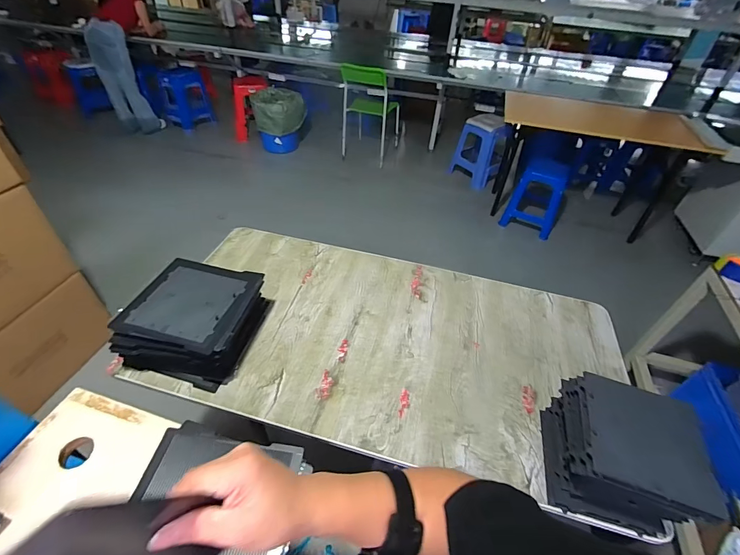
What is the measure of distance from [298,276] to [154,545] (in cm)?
78.3

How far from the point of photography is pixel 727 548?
968 millimetres

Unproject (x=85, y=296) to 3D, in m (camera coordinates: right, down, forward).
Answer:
(-1.096, 0.073, 1.374)

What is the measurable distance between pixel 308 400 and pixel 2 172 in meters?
1.126

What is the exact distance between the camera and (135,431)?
631 millimetres

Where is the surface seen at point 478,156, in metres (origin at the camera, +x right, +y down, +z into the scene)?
(0.789, -0.883, 2.597)

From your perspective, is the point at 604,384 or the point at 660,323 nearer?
the point at 604,384

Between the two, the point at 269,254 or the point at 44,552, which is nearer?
the point at 44,552

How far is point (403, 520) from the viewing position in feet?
1.075

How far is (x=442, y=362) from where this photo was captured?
84.0cm

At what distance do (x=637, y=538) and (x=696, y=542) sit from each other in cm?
71.9

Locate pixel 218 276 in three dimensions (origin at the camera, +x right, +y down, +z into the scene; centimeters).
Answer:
(-34.8, -0.2, 81.8)

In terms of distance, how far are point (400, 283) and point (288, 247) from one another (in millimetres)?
366

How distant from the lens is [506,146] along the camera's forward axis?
101.13 inches

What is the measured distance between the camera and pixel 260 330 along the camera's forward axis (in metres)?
0.866

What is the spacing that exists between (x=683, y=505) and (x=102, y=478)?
906 millimetres

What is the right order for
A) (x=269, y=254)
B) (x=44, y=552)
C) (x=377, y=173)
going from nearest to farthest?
1. (x=44, y=552)
2. (x=269, y=254)
3. (x=377, y=173)

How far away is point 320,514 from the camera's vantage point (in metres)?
0.296

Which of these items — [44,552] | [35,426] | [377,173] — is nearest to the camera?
[44,552]

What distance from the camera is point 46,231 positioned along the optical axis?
3.899 ft

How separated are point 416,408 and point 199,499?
21.61 inches

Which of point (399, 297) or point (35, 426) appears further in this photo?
point (399, 297)

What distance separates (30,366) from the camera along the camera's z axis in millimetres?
1179
